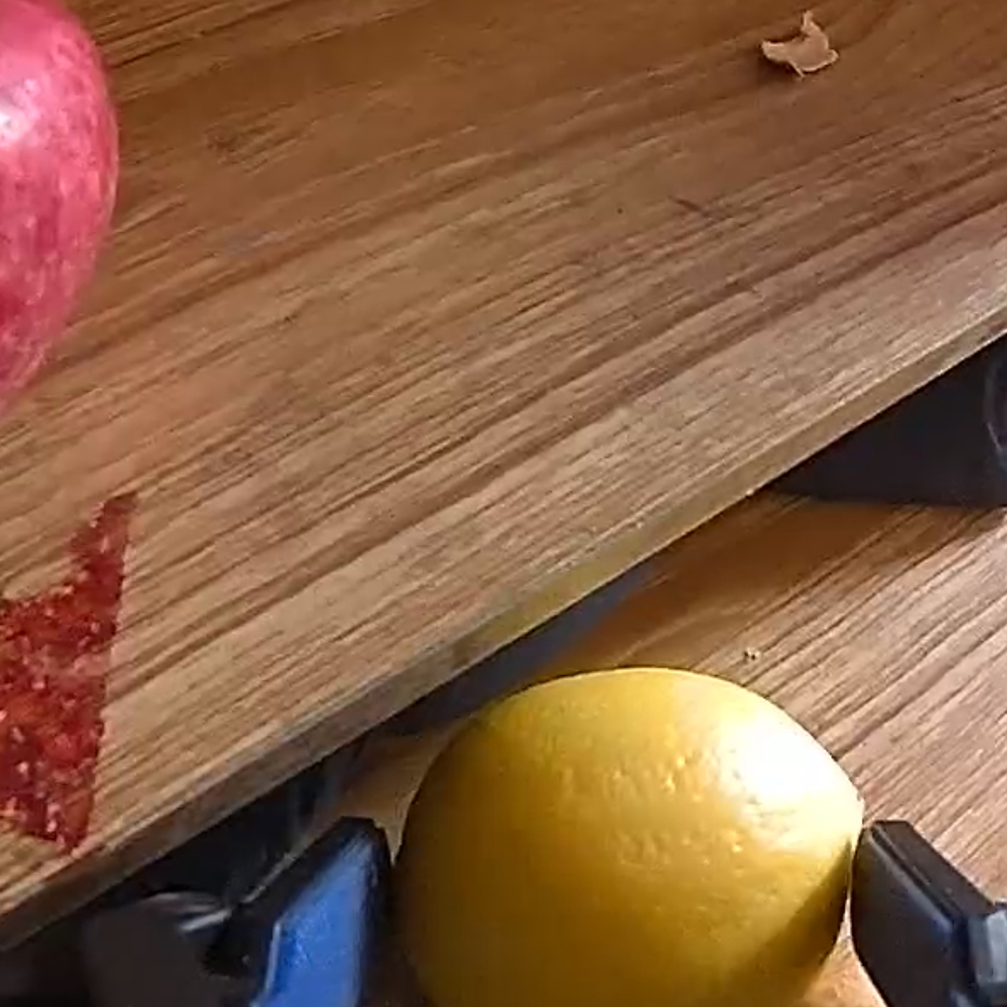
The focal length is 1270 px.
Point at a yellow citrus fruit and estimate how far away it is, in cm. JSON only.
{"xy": [627, 847], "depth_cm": 13.2}
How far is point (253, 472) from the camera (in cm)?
13.8
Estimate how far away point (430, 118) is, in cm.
17.2
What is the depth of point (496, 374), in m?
0.153
